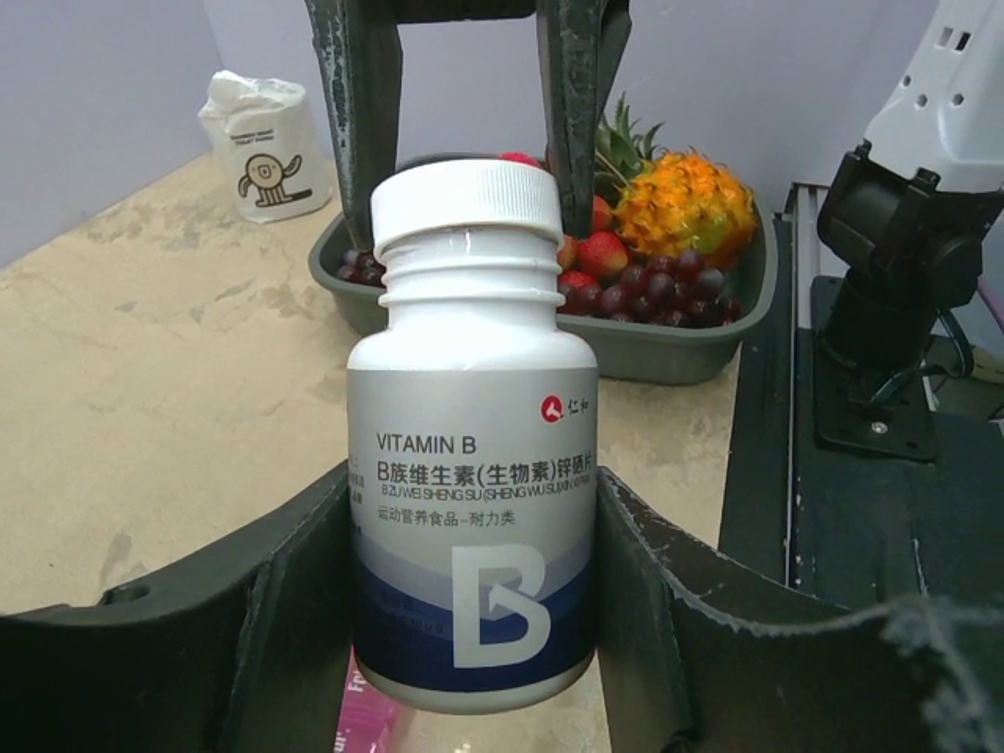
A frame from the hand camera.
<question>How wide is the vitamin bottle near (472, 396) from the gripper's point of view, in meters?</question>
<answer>0.046 m.</answer>
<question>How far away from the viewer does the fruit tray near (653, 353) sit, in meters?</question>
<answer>0.413 m.</answer>
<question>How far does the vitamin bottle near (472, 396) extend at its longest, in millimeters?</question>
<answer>95 mm.</answer>
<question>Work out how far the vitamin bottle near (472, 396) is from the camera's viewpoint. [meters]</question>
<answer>0.102 m.</answer>
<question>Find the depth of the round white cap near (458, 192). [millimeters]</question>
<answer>106 mm.</answer>
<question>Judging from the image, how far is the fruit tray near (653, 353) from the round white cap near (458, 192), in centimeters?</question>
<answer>32.5 cm.</answer>
